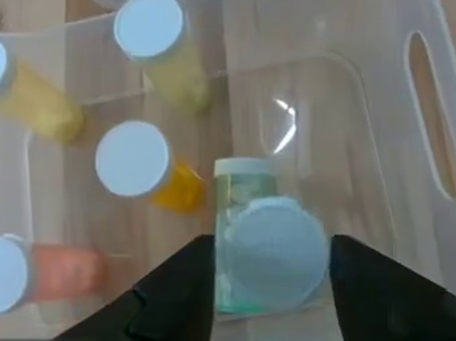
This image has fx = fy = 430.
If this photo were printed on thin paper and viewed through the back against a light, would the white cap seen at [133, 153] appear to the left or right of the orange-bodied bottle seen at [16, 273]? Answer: Left.
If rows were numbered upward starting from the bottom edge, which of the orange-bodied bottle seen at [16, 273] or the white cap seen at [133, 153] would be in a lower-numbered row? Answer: The orange-bodied bottle.
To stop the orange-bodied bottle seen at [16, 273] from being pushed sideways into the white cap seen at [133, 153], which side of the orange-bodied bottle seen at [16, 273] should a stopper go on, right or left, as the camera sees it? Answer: Right.
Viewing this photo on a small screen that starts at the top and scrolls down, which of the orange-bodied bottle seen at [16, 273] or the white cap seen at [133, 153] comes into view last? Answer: The orange-bodied bottle.
